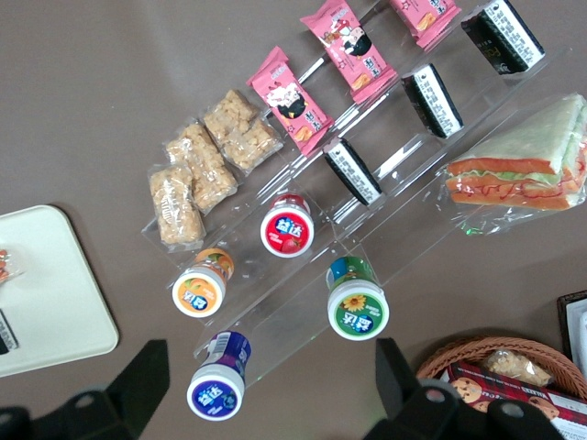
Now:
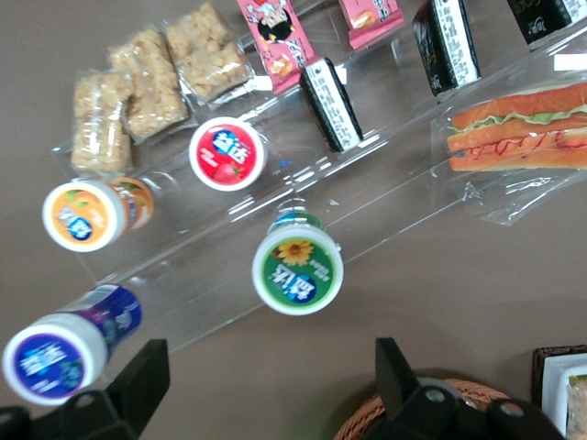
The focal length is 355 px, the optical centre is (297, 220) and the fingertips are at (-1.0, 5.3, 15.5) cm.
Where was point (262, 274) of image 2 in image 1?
[336, 320]
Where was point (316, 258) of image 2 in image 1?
[369, 304]
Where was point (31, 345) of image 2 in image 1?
[201, 388]
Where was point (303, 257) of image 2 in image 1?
[360, 304]
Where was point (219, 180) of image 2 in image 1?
[285, 251]
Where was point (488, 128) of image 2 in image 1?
[473, 178]
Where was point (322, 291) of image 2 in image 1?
[377, 322]
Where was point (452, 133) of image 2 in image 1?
[449, 177]
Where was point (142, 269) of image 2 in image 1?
[242, 316]
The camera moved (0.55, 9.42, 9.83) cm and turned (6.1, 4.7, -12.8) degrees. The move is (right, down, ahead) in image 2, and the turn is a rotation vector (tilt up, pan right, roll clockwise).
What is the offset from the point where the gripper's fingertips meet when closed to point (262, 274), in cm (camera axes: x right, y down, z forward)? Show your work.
Match in image 1: (336, 320)
Lens distortion: small
Corrected for the turn = (336, 320) rotated by (-6.1, -4.7, 12.8) degrees = (280, 365)
Shift in y = 365 − 274 = 91 px
Pixels from centre = 365 − 220 = 145 px
Depth = (focal length × move down − pixels from centre × move ahead) / shift = (355 × 9.42 − 145 × 9.83) / 91 = (3344.1 − 1425.35) / 91 = 1918.75 / 91 = 21.1 cm
Right of the camera = (x − centre x) × depth / focal length = (262 − 297) × 21.1 / 355 = -2.1 cm
Down from the camera = (y − centre y) × depth / focal length = (274 − 220) × 21.1 / 355 = 3.2 cm
From the fingertips = (right, down, depth) − fingertips = (-2.1, 3.2, 21.1) − (-1.0, 5.3, 15.5) = (-1.1, -2.1, 5.6) cm
Between the fingers? no
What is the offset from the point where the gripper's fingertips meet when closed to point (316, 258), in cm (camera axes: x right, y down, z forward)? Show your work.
Match in image 1: (369, 304)
Lens distortion: small
Corrected for the turn = (369, 304) rotated by (-6.1, -4.7, 12.8) degrees = (316, 355)
Shift in y = 355 − 258 = 97 px
Pixels from centre = 355 − 220 = 135 px
Depth = (focal length × move down − pixels from centre × move ahead) / shift = (355 × 9.42 − 135 × 9.83) / 97 = (3344.1 − 1327.05) / 97 = 2017.05 / 97 = 20.8 cm
Right of the camera = (x − centre x) × depth / focal length = (316 − 297) × 20.8 / 355 = 1.1 cm
Down from the camera = (y − centre y) × depth / focal length = (258 − 220) × 20.8 / 355 = 2.2 cm
From the fingertips = (right, down, depth) − fingertips = (1.1, 2.2, 20.8) − (-1.0, 5.3, 15.5) = (2.1, -3.1, 5.3) cm
Between the fingers? no
